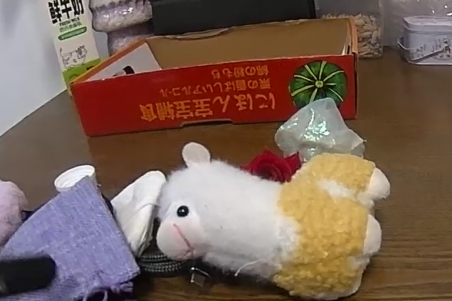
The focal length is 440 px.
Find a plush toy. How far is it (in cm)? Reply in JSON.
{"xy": [306, 233], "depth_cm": 20.9}
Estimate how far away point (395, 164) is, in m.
0.362
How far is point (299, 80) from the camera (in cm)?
42.6
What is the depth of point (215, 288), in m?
0.256
